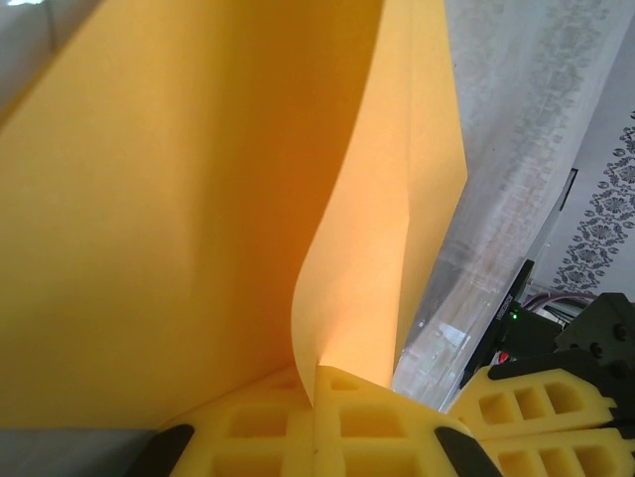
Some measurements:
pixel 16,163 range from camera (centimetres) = 4.0
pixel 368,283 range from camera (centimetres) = 9.4
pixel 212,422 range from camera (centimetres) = 6.4
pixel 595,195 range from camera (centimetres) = 63.8
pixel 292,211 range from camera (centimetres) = 6.8
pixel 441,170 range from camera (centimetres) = 11.2
